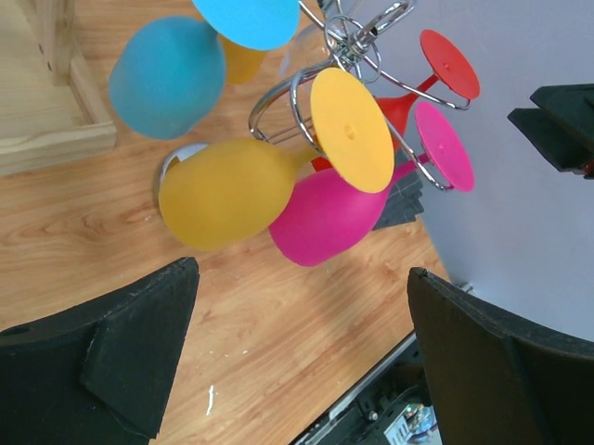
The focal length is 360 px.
How far away does the spot at pixel (x=292, y=356) sit from the point where this was shot (meters)?
0.524
How far away does the spot at pixel (x=275, y=265) sit from the point where this was shot (meters)?
0.550
How far away does the spot at pixel (x=167, y=344) sit from the point where this was shot (meters)?
0.119
How far away does the spot at pixel (x=532, y=184) sit from the point where this was shot (meters)?
0.654
How far away does the spot at pixel (x=555, y=128) sit from the point where this was shot (meters)?
0.368
